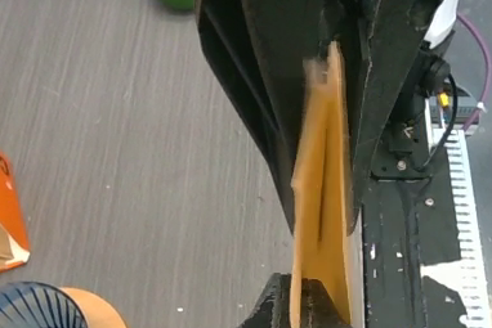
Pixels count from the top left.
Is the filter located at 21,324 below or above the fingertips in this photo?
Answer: The filter located at 21,324 appears below the fingertips in the photo.
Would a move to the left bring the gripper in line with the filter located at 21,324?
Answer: Yes
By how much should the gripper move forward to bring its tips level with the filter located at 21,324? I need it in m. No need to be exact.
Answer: About 0.09 m, forward only.
